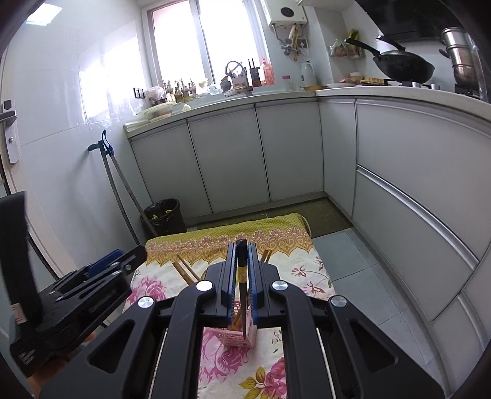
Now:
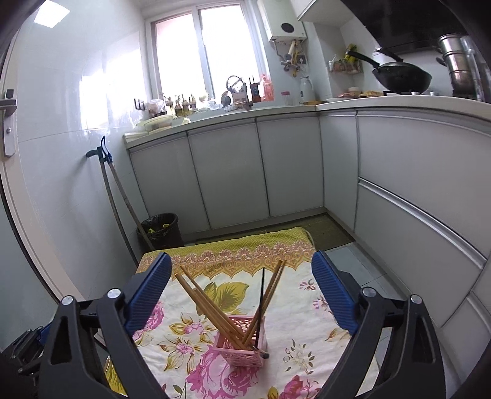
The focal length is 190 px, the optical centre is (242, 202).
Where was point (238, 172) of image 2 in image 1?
[238, 157]
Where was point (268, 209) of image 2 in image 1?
[269, 193]
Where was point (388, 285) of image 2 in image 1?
[383, 273]
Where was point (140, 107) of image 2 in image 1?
[140, 96]
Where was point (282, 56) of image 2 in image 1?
[282, 40]
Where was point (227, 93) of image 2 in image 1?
[227, 77]
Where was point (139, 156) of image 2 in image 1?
[140, 144]
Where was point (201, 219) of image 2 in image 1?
[202, 204]
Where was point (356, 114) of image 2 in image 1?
[355, 102]
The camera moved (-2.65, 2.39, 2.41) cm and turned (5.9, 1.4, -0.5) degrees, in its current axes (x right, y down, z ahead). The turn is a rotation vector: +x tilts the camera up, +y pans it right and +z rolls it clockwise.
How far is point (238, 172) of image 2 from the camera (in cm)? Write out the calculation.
Match in image 1: (238, 157)
Lens distortion: small
With the camera's turn undone = (238, 157) rotated by (-5.9, -1.4, 0.5) degrees = (234, 177)
Disparity in y = 177 - 172 = 5 px, too small to triangulate
Estimated depth ≈ 112.2 cm
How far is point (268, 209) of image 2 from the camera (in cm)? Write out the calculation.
Match in image 1: (269, 193)
Lens distortion: small
With the camera's turn undone = (269, 193) rotated by (-5.9, -1.4, 0.5) degrees = (264, 213)
Disparity in x = 264 - 268 = -4 px, too small to triangulate
Estimated depth ≈ 123.8 cm
